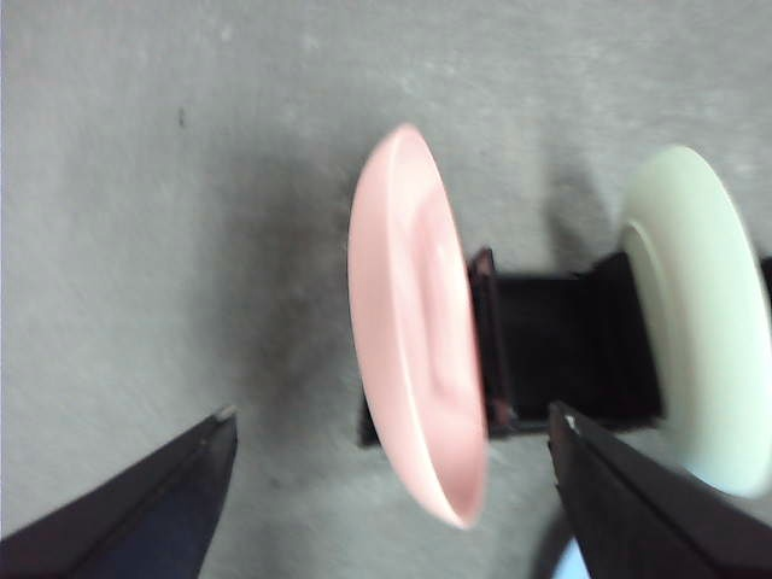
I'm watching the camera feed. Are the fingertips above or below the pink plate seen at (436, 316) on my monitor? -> below
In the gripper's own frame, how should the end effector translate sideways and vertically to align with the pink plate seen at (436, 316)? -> 2.5 centimeters to the right and 6.9 centimeters down
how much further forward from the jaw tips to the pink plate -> 22.0 centimeters
